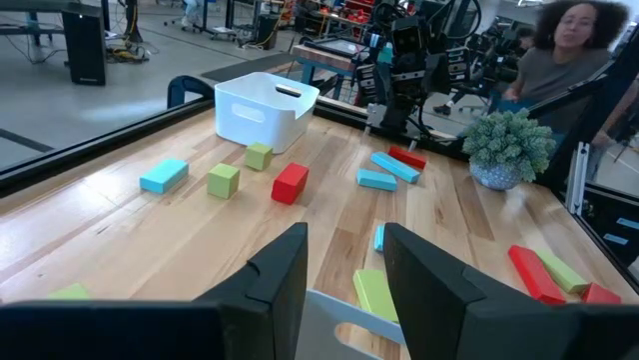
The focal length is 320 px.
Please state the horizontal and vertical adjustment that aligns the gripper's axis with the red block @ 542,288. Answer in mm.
Right by 233 millimetres, then down by 175 millimetres
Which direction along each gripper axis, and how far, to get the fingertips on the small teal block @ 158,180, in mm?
Left by 199 millimetres, then down by 68 millimetres, then forward by 252 millimetres
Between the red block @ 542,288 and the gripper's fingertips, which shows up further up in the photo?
The gripper's fingertips
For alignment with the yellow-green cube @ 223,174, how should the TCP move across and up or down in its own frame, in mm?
Left by 129 millimetres, then down by 67 millimetres
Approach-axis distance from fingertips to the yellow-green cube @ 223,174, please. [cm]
27.0 centimetres
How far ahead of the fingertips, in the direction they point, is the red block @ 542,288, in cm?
19.7 centimetres
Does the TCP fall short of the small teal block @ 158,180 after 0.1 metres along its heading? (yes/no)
Yes
